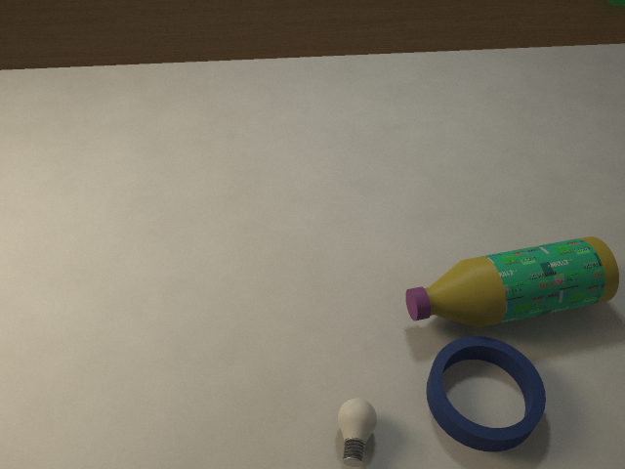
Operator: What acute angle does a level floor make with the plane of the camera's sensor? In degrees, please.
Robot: 42 degrees
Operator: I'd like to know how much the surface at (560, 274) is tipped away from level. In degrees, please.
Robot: 29 degrees
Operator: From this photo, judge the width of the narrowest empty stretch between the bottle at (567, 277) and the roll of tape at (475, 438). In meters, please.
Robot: 0.011 metres
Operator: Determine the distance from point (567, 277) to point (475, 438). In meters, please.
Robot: 0.172 metres
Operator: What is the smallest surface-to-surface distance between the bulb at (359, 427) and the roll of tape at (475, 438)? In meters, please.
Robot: 0.051 metres
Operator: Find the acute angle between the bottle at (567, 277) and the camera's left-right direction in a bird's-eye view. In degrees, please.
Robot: 13 degrees
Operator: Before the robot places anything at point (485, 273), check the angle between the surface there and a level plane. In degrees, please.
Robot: 4 degrees
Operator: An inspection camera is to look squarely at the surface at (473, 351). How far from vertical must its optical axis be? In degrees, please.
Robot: 89 degrees
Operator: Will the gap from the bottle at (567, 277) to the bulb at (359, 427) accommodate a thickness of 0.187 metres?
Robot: no
